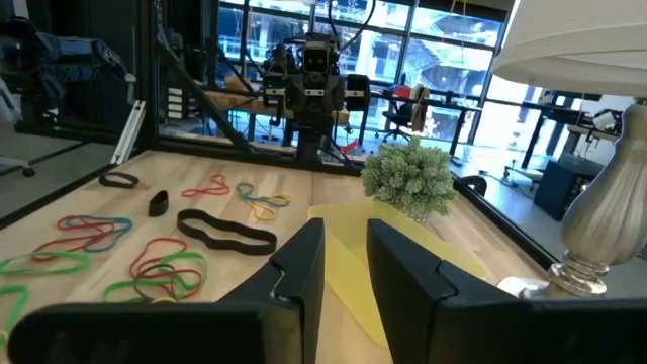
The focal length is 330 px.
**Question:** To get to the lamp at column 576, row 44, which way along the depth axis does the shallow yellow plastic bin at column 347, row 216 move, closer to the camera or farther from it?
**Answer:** closer

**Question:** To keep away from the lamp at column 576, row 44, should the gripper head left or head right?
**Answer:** left

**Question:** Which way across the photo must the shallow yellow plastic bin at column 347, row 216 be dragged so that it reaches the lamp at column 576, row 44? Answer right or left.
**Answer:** right

